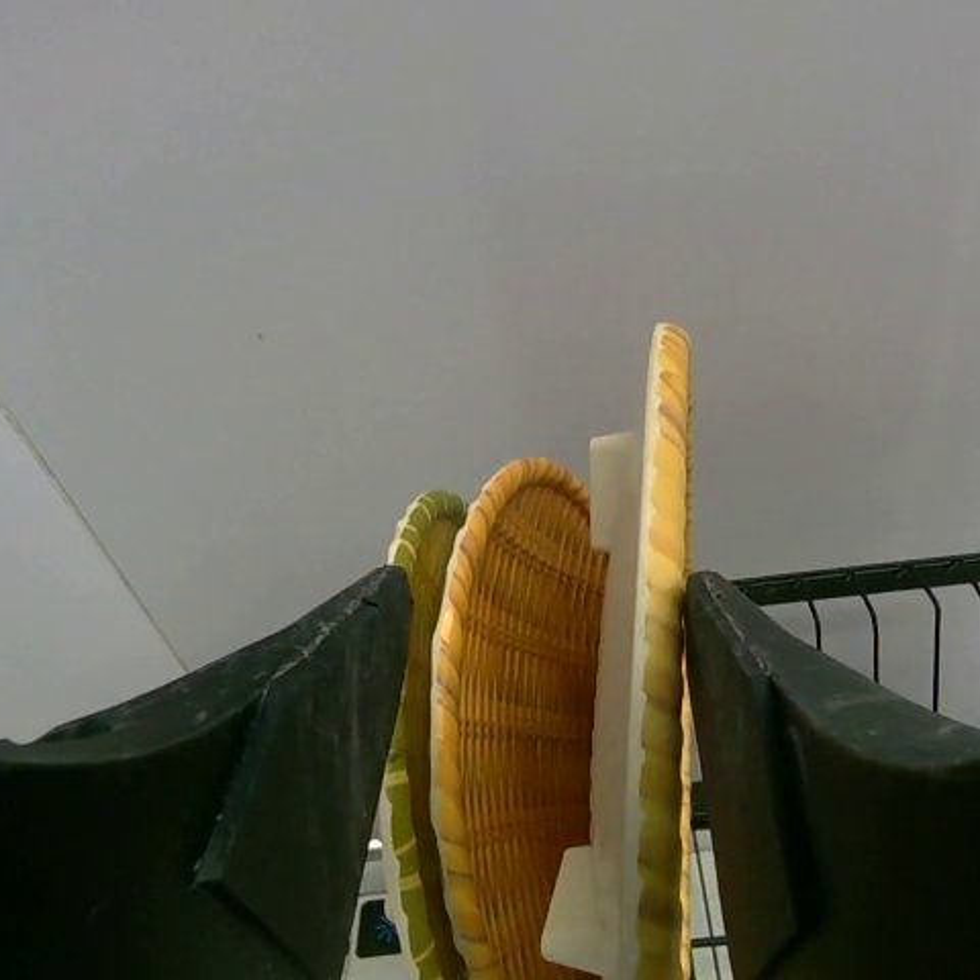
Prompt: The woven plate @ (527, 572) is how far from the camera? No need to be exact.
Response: It's roughly 10 inches from the lens.

